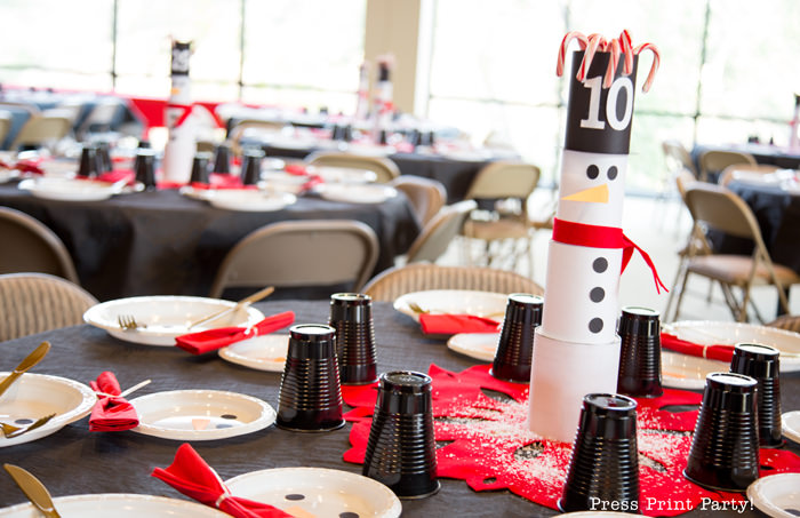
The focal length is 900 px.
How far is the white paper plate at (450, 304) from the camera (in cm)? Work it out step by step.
Edges: (393, 305), (506, 305)
True size ≈ 22.2 cm
Apparent size = 506 − 393 = 113 px
Distance from the camera = focal length × true size ÷ apparent size = 900 × 22.2 ÷ 113 = 176.8 cm
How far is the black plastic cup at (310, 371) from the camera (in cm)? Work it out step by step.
Edges: (310, 324), (310, 432)
True size ≈ 12.8 cm
Apparent size = 432 − 324 = 108 px
Distance from the camera = focal length × true size ÷ apparent size = 900 × 12.8 ÷ 108 = 106.7 cm
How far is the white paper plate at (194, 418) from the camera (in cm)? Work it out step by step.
Edges: (137, 415), (276, 415)
True size ≈ 17.2 cm
Apparent size = 276 − 137 = 139 px
Distance from the camera = focal length × true size ÷ apparent size = 900 × 17.2 ÷ 139 = 111.4 cm
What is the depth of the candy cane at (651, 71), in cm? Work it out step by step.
Edges: (638, 45), (648, 91)
True size ≈ 5.3 cm
Apparent size = √((648 − 638)² + (91 − 45)²) = 47 px
Distance from the camera = focal length × true size ÷ apparent size = 900 × 5.3 ÷ 47 = 101.5 cm
